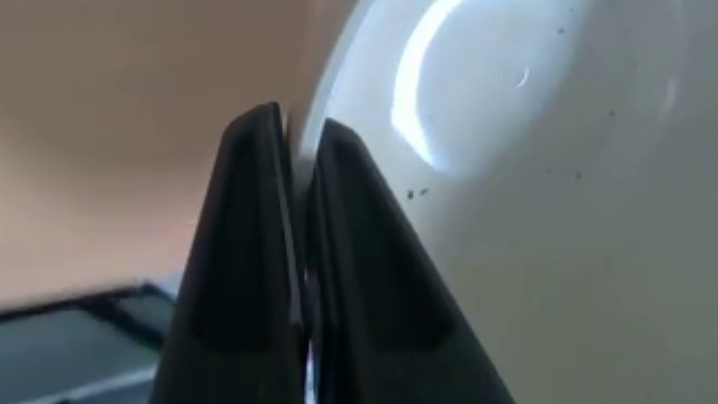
Who is nearer to the camera, the surface at [414, 32] or the bowl at [643, 160]? the surface at [414, 32]
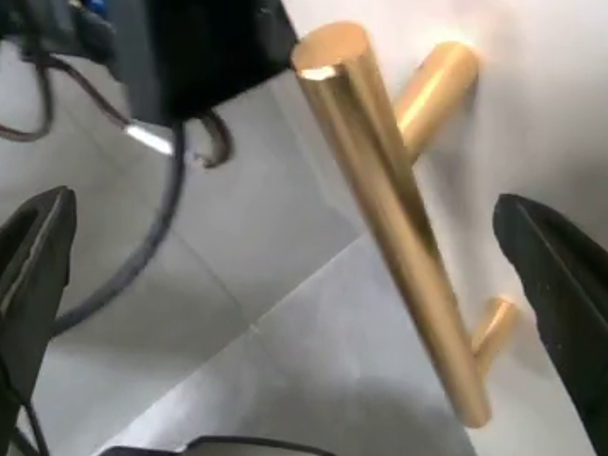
Who is nearer to the camera, the surface at [174, 347] or the surface at [114, 148]? the surface at [114, 148]
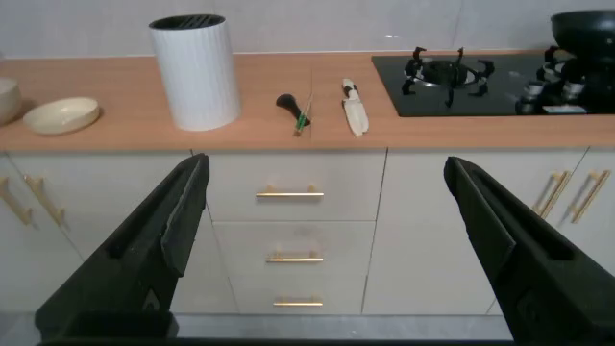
Who is nearer to the camera, the drawers at [288, 173] or the surface at [36, 248]? the drawers at [288, 173]
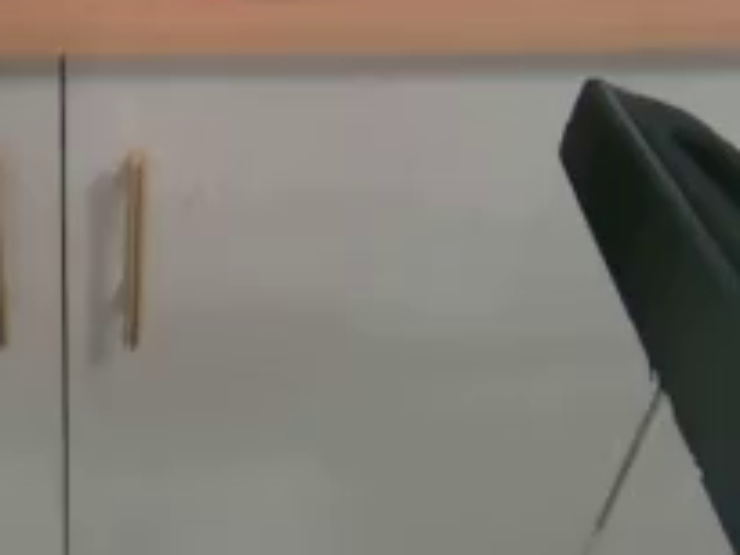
Who is nearer to the camera, the surface at [477, 339] or the surface at [172, 19]? the surface at [172, 19]
